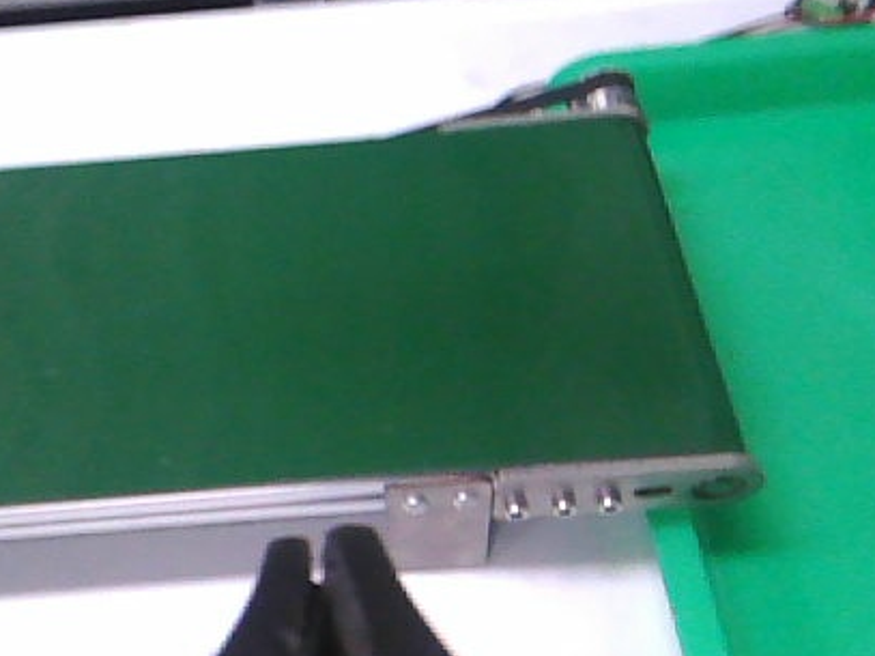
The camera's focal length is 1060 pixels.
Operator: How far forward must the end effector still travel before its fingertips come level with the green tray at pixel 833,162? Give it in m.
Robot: 0.369 metres
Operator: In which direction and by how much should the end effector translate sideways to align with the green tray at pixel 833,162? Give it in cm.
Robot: right by 22.3 centimetres
